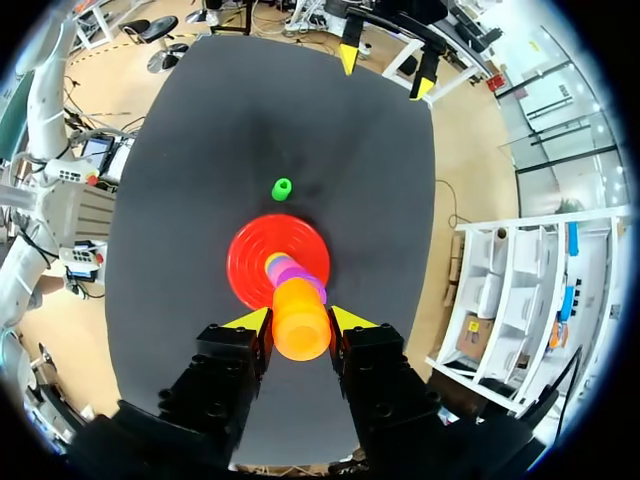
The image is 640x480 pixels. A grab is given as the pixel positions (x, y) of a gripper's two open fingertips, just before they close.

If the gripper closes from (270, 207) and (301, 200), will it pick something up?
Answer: No

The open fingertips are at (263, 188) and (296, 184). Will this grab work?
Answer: Yes

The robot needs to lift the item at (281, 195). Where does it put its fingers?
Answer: [[268, 186], [293, 196]]

